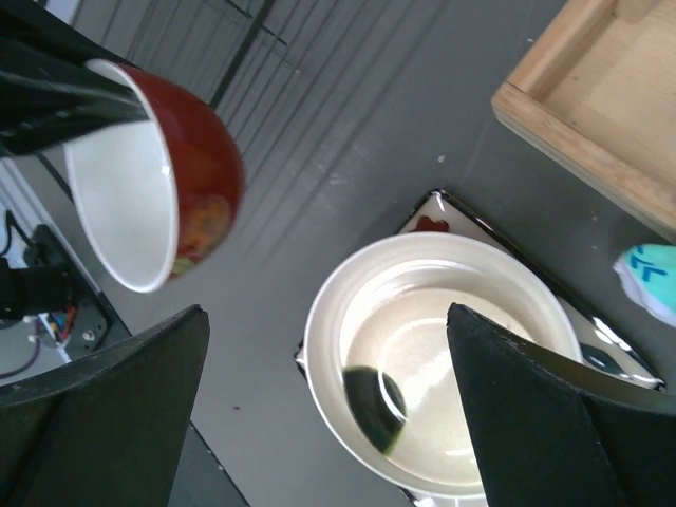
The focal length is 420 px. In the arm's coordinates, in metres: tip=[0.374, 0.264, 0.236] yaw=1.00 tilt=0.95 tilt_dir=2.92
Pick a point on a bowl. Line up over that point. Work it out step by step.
Bowl: at (378, 364)
Going straight down, the gripper lands at: (428, 284)
Offset right in the picture ≈ -0.043 m
Offset up in the picture ≈ -0.067 m
Picture right, in the arm's axes = (cos(yaw), sin(yaw)) = (cos(1.00), sin(1.00)) = (0.540, 0.841)
Picture up, in the arm's axes = (-sin(yaw), cos(yaw)) = (-0.841, 0.540)
Move = offset right * picture right + offset up * picture up = -0.043 * (0.540, 0.841) + (-0.067) * (-0.841, 0.540) = (0.033, -0.072) m
New position = tip + move = (0.374, 0.264) + (0.033, -0.072) = (0.407, 0.192) m
Length of the move = sqrt(0.033^2 + (-0.072)^2) = 0.079 m
Lined up before the move (within 0.02 m)? 0.079 >= 0.02, so no
